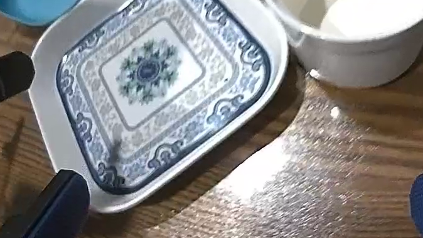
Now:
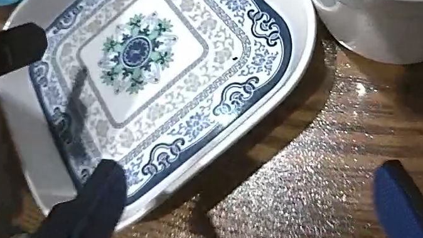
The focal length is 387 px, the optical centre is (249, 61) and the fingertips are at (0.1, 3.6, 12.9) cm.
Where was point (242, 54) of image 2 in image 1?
[232, 77]
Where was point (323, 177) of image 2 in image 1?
[289, 174]
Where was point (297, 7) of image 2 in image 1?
[276, 41]
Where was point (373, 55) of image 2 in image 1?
[335, 80]
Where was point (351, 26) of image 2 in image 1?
[315, 58]
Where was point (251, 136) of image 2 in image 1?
[233, 141]
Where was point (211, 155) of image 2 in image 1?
[200, 154]
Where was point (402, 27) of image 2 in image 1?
[355, 60]
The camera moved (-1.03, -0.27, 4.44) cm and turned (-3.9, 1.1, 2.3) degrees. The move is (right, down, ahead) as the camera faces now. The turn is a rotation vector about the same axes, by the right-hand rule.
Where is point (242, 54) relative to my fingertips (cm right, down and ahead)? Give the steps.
Same point in image 1: (232, 77)
Lens distortion: small
Corrected for the turn = (232, 77) rotated by (3.9, -1.1, -2.3) degrees = (225, 51)
Shift in x = 225 - 242 = -17 px
Pixels from centre = 225 - 249 = -24 px
Depth = (focal length * move right - pixels from centre * move ahead) / shift = (387 * (-1.03) - (-24) * 4.44) / (-17) = (-398.61 - (-106.56)) / (-17) = -292.05 / (-17) = 17.2 cm
Right of the camera = (x - centre x) * depth / focal length = (242 - 249) * 17.2 / 387 = -0.3 cm
Down from the camera = (y - centre y) * depth / focal length = (54 - 61) * 17.2 / 387 = -0.3 cm
Offset = (right, down, depth) - fingertips = (-0.3, -0.3, 17.2) - (0.1, 3.6, 12.9) = (-0.4, -3.9, 4.3) cm
Is that point where the fingertips would close? no
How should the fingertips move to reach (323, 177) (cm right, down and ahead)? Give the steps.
Same point in image 1: (289, 174)
Lens distortion: small
Corrected for the turn = (289, 174) rotated by (3.9, -1.1, -2.3) degrees = (285, 144)
Shift in x = 285 - 323 = -38 px
Pixels from centre = 285 - 249 = 36 px
Depth = (focal length * move right - pixels from centre * move ahead) / shift = (387 * (-1.03) - 36 * 4.44) / (-38) = (-398.61 - 159.84) / (-38) = -558.45 / (-38) = 14.7 cm
Right of the camera ≈ 2.9 cm
Down from the camera ≈ 4.6 cm
Offset = (right, down, depth) - fingertips = (2.9, 4.6, 14.7) - (0.1, 3.6, 12.9) = (2.8, 1.0, 1.8) cm
Is that point where the fingertips would close? maybe
